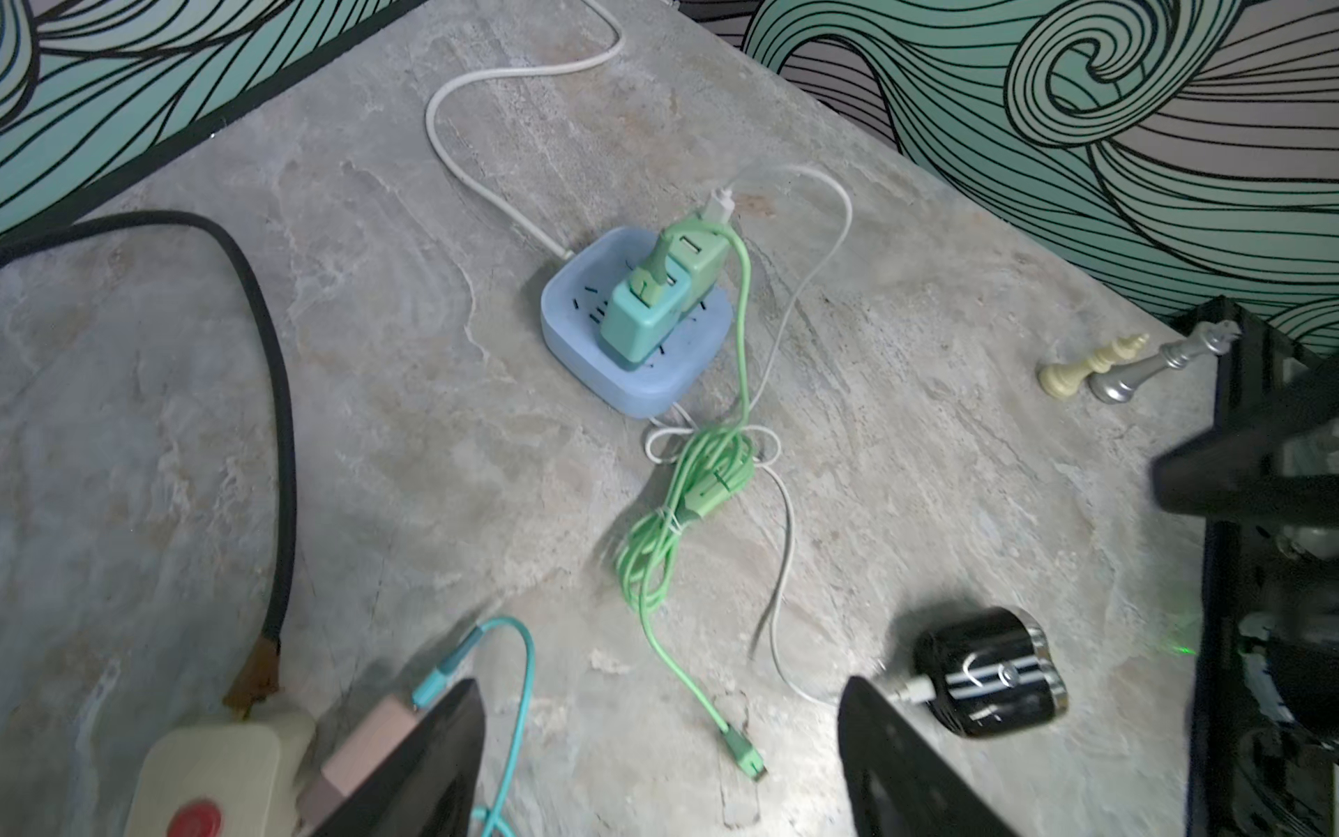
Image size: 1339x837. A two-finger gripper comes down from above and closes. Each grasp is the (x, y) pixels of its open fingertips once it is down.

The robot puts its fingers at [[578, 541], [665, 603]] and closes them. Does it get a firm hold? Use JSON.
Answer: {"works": false, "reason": "off_balance"}

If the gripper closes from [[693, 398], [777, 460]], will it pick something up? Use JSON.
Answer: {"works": false, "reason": "slips"}

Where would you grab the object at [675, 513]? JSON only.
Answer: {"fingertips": [[638, 490], [711, 543]]}

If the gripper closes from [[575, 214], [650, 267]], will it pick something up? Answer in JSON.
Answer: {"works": false, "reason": "finger_hits_object"}

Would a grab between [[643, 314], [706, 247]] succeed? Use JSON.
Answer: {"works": false, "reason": "too_narrow"}

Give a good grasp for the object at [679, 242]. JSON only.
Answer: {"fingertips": [[636, 243], [717, 315]]}

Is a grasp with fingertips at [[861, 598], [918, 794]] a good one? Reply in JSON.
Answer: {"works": false, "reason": "off_balance"}

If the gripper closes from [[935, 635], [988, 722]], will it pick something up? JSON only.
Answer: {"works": false, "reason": "too_narrow"}

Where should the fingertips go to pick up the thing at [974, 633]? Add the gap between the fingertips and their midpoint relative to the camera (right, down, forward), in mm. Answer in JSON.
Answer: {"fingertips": [[932, 600], [990, 758]], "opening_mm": 76, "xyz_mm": [167, 129, 260]}

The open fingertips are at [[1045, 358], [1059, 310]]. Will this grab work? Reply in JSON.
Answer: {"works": false, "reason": "misses"}

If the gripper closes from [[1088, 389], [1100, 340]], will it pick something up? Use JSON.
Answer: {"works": true}

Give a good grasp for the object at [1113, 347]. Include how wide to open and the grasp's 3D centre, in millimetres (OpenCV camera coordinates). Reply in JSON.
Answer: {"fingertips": [[1086, 386], [1103, 342]], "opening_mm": 47, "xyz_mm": [308, -42, 331]}

